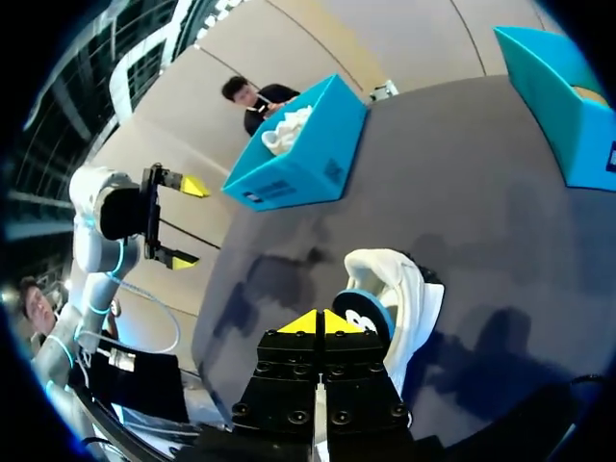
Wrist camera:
how much further back is the spot at pixel <273, 274> compared to the spot at pixel <336, 283>
A: 122 millimeters B: 87 millimeters
-> A: 122 millimeters
Estimate how far from the lens the spot at pixel <320, 165> is.
A: 348 millimeters B: 163 millimeters C: 36 millimeters D: 77 millimeters
-> A: 348 millimeters
Which is the closer of the two, the spot at pixel <331, 177> or the spot at pixel <196, 107>?
A: the spot at pixel <196, 107> B: the spot at pixel <331, 177>
-> B: the spot at pixel <331, 177>
